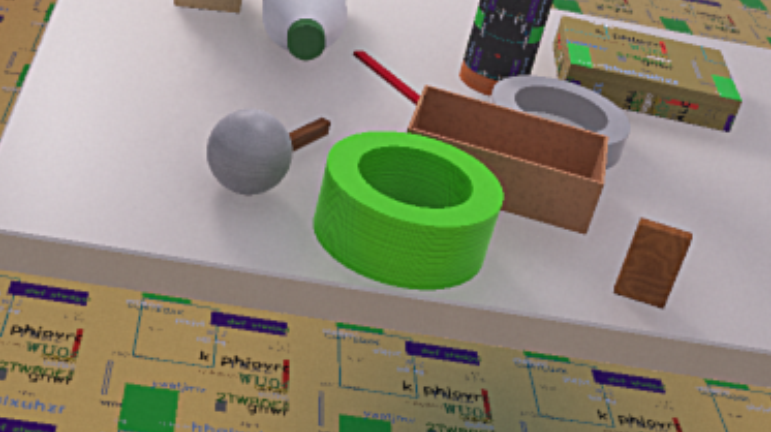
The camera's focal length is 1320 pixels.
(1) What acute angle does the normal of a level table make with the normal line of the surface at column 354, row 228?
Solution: Around 90 degrees.
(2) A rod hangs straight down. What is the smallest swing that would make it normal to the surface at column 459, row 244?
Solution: Around 90 degrees.
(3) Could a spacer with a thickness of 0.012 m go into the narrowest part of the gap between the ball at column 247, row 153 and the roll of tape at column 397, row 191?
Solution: Yes.
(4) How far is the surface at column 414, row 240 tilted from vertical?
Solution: Around 0 degrees.
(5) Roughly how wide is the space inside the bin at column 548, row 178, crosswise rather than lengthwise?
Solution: Around 0.073 m.
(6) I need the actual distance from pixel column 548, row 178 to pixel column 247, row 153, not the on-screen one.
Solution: Around 0.215 m.
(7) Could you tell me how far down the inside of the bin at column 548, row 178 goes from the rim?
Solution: Around 0.040 m.
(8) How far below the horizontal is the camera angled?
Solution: Around 30 degrees.
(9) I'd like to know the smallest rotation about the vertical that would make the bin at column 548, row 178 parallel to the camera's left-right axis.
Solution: Around 11 degrees.
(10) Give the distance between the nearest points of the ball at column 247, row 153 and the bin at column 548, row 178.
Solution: Around 0.088 m.
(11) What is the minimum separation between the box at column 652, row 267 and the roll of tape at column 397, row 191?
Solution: Around 0.087 m.
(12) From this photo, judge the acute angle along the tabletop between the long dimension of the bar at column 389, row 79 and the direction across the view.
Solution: Around 54 degrees.
